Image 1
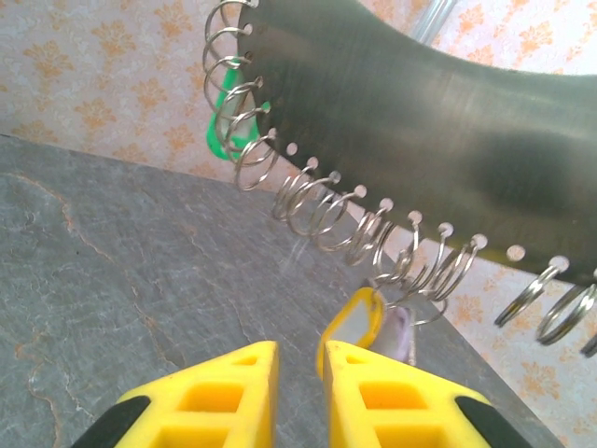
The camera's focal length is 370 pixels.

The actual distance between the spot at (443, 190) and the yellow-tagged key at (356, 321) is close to 1.8 inches.
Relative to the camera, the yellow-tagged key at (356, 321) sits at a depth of 3.6 inches.
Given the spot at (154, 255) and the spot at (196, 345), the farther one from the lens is the spot at (154, 255).
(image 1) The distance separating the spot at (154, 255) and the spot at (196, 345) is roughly 5.3 inches.
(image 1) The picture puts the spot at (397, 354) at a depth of 3.3 inches.
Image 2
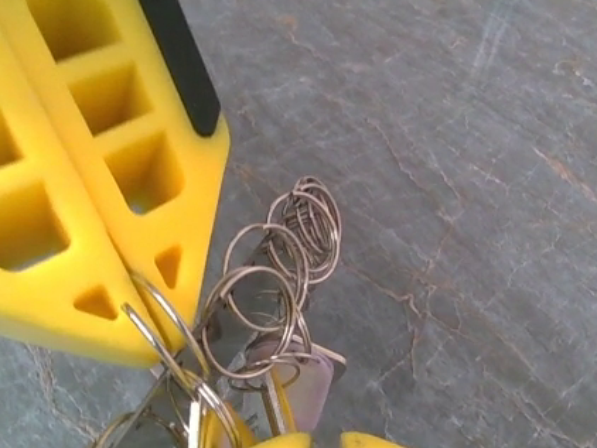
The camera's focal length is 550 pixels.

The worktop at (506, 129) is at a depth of 15.3 inches.
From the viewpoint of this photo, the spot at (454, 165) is 14.0 inches away.
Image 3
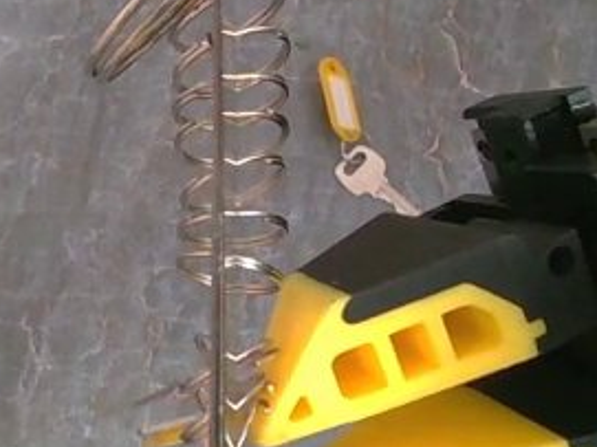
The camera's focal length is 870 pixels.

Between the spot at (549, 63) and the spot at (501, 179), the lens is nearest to the spot at (501, 179).
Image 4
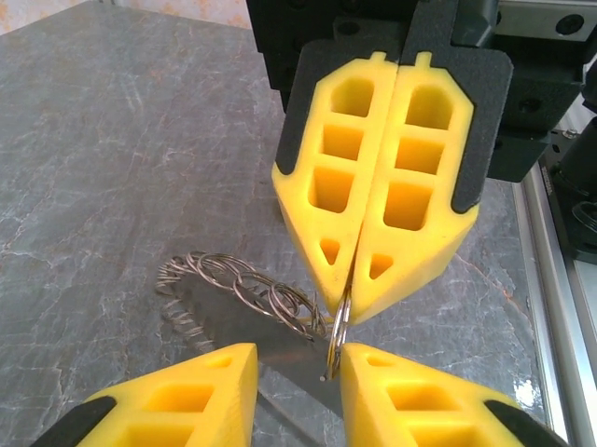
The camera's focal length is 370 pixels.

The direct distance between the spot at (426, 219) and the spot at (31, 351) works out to 9.8 inches.
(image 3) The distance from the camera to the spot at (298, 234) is 17.6 inches.
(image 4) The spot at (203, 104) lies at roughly 17.1 inches from the camera.
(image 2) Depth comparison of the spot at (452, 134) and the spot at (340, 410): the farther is the spot at (452, 134).
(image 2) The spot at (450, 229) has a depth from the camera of 12.5 inches.
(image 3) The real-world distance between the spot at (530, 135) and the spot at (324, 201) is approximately 10.4 inches.
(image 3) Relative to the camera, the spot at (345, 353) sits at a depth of 7.3 inches.
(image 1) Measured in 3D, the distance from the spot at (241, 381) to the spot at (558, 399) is 25.1 inches.
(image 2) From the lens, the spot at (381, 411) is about 9.5 inches away.
